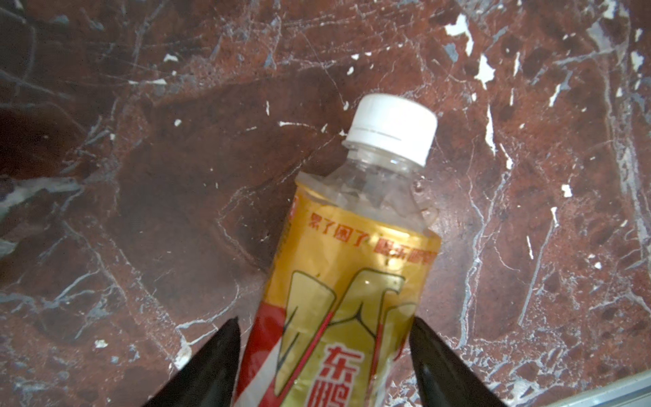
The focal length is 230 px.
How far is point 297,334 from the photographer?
0.234 ft

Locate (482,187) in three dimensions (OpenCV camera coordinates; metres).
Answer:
(0.088, -0.008, 0.126)

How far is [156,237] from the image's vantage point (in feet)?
0.388

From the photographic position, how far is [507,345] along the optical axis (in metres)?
0.151

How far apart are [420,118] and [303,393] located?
0.093 m

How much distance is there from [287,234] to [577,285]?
0.190 metres

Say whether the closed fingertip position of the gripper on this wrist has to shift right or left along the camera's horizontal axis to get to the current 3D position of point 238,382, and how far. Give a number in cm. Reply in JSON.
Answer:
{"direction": "left", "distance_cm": 3.1}

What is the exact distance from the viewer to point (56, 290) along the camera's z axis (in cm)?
12.0

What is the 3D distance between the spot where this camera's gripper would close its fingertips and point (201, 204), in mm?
82

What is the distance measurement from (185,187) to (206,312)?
0.220 feet

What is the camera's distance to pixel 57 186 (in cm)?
10.9

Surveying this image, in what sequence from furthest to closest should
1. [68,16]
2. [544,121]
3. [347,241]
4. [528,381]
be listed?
[528,381] → [544,121] → [68,16] → [347,241]

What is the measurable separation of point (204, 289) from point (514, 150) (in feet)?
0.601

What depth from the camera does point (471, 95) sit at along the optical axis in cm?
11.6

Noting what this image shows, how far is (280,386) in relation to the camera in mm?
73

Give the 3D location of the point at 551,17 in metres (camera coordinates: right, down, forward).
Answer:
(0.110, -0.084, 0.111)

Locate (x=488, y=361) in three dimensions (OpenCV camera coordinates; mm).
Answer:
(110, 99, 152)

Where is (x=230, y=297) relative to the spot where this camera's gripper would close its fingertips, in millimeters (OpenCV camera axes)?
(-52, -1, 34)

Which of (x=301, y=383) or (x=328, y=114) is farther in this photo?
(x=328, y=114)

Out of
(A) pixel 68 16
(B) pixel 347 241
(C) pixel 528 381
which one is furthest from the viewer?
(C) pixel 528 381

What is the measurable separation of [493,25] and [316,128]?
9.6cm

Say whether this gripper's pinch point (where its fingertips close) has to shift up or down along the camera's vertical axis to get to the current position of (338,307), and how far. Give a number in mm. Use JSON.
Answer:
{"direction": "up", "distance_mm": 21}

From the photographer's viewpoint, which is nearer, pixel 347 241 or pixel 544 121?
pixel 347 241

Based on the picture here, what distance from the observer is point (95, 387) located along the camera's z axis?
134 mm

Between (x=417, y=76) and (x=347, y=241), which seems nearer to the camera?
(x=347, y=241)

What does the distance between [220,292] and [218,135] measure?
79 millimetres

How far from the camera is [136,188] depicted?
0.112 meters
